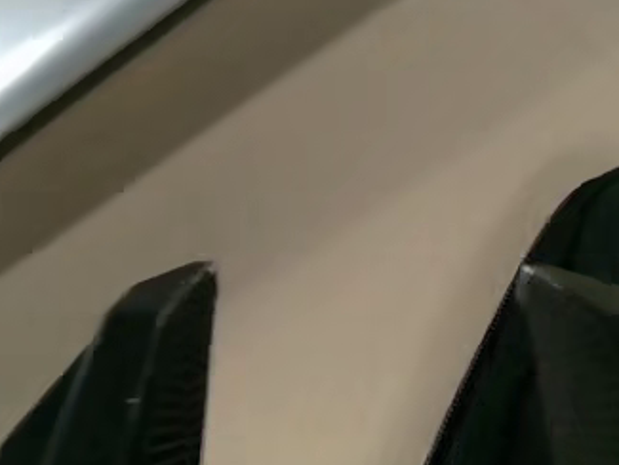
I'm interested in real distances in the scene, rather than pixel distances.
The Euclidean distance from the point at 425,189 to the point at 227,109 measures 74 millimeters.
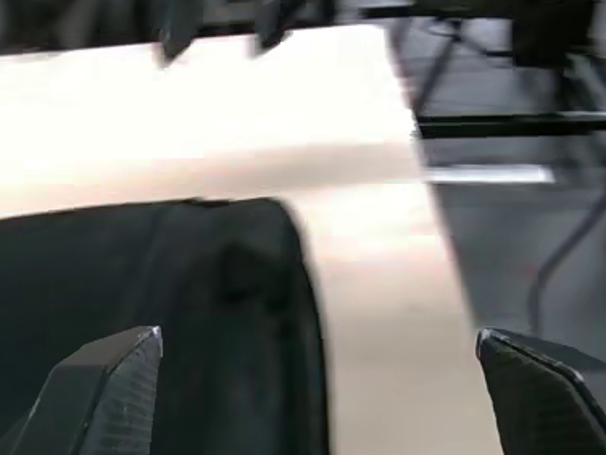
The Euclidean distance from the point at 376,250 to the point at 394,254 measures 11 millimeters.
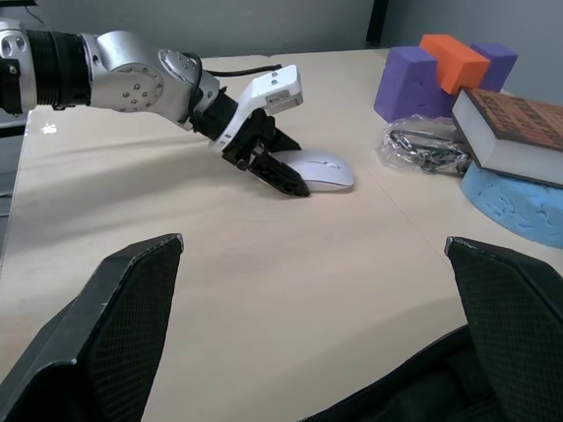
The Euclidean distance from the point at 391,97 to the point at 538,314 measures 503 millimeters.
